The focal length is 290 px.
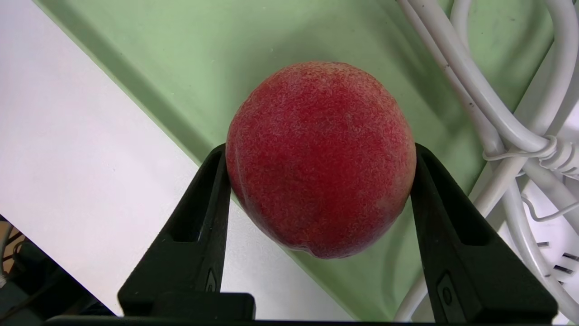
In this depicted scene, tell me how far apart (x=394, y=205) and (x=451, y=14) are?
9.2cm

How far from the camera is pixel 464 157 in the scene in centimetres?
14.3

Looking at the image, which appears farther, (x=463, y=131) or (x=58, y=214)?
(x=58, y=214)

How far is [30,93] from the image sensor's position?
0.557 feet

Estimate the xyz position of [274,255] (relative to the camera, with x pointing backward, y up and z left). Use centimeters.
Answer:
(-17.6, -5.4, 1.1)

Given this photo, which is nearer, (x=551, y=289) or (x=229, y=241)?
(x=551, y=289)

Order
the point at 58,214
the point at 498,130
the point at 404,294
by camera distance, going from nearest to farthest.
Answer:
the point at 498,130 → the point at 404,294 → the point at 58,214

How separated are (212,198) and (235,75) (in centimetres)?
8.0

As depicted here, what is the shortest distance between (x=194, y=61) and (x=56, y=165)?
11.5cm

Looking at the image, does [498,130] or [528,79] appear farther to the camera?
[528,79]

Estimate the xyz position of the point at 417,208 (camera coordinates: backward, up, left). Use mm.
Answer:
(-104, -16, -45)

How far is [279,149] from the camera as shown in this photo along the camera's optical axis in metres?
0.090

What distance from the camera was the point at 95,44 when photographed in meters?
0.152

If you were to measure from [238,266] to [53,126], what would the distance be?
139mm

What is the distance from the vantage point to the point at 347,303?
0.171 m

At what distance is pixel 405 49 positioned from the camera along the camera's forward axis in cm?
13.4

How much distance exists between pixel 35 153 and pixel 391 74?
21.3cm

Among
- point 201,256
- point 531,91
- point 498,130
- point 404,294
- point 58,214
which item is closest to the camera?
point 201,256

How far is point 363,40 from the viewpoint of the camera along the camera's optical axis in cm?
13.5

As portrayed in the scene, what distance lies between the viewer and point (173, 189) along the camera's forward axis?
17.3cm

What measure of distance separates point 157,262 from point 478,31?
15.2cm

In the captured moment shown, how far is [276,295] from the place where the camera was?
0.604ft

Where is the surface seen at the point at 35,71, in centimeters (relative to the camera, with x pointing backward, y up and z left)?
(-16.5, 5.3, 14.6)
